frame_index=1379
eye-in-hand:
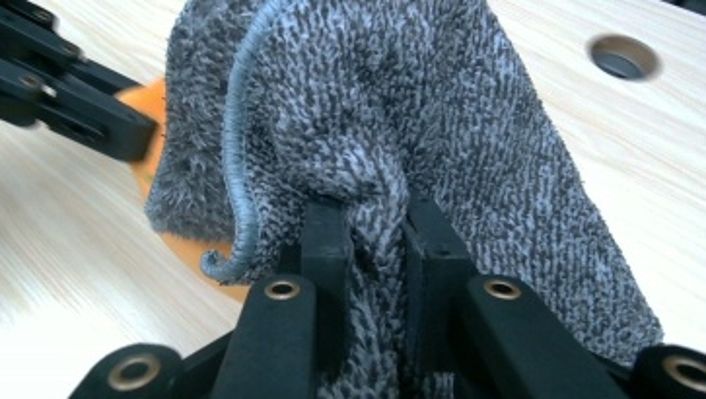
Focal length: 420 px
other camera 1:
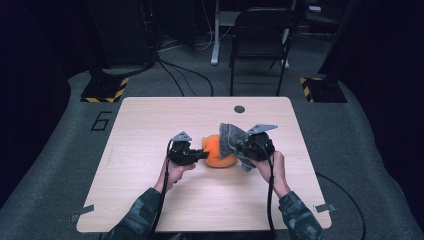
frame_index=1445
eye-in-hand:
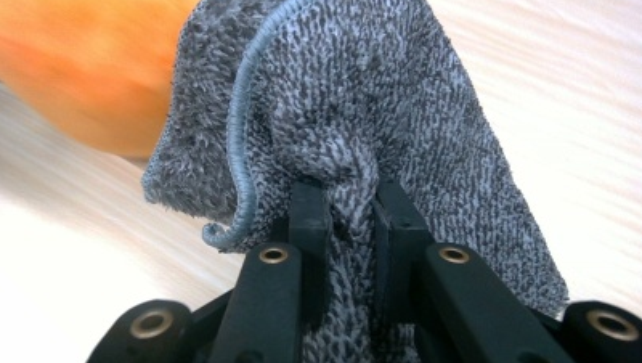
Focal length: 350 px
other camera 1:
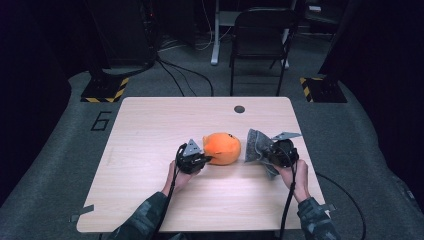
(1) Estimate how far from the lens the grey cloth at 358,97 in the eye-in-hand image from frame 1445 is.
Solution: 0.090 meters
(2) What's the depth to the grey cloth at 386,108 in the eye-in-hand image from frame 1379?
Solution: 0.094 meters
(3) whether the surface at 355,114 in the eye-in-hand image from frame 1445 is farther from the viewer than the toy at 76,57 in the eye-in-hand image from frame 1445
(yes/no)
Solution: no
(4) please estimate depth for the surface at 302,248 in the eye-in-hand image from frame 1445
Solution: 0.075 meters
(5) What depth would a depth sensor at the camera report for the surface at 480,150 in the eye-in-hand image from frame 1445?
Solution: 0.116 meters
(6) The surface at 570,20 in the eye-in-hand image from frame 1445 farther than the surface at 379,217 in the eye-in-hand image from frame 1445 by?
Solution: 0.185 meters
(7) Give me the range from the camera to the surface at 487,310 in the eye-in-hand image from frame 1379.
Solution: 0.066 meters
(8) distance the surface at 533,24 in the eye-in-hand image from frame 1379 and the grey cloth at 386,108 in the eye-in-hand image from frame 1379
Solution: 0.307 meters
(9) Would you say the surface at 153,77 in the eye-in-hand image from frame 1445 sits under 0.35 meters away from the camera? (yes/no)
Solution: yes
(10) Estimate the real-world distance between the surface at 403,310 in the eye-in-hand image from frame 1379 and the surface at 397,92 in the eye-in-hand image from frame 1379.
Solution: 0.046 meters
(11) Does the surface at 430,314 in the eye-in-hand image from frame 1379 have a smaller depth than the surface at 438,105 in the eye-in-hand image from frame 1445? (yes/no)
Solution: yes
